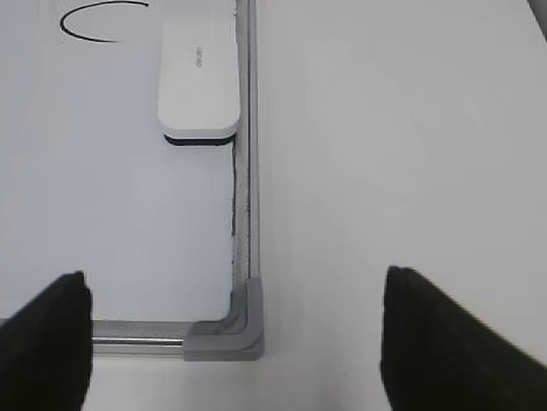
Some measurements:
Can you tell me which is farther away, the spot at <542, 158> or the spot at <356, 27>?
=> The spot at <356, 27>
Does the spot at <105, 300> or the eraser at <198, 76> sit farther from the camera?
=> The eraser at <198, 76>
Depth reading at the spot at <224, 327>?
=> Approx. 34.0 cm
